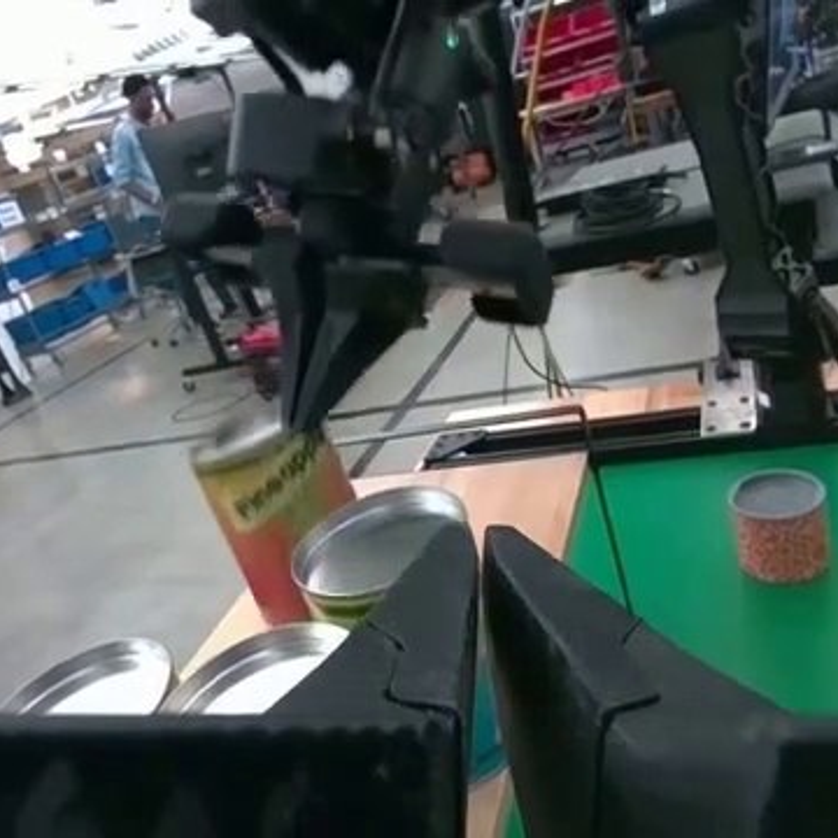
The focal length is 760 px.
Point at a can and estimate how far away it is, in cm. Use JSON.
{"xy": [275, 485], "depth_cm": 34.9}
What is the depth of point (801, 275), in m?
0.625
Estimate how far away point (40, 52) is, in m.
5.299
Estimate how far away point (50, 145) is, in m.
5.587
